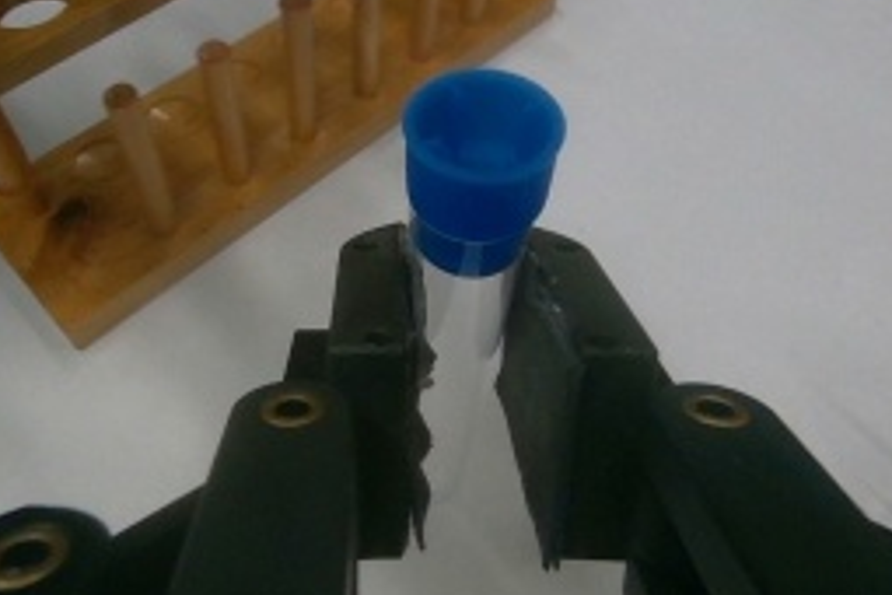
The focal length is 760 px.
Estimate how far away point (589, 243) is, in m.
0.268
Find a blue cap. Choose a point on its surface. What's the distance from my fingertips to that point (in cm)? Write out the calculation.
Where the fingertips would meet: at (443, 295), depth ≈ 11.2 cm
Blue cap: at (484, 155), depth ≈ 7.3 cm
Forward = object depth − fingertip depth = 7.3 − 11.2 = -3.9 cm
Right of the fingertips ≈ 0.1 cm
Down from the fingertips ≈ -1.6 cm
Distance = √(forward² + right² + down²) = √((-3.9)² + 0.1² + (-1.6)²) = 4.2 cm
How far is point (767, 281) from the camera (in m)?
0.260
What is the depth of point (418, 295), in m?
0.086
